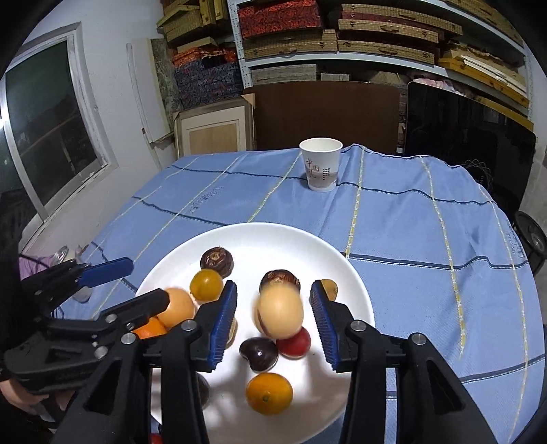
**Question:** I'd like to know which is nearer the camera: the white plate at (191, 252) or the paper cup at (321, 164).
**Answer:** the white plate

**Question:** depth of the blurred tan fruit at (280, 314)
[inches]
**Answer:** about 5.7 in

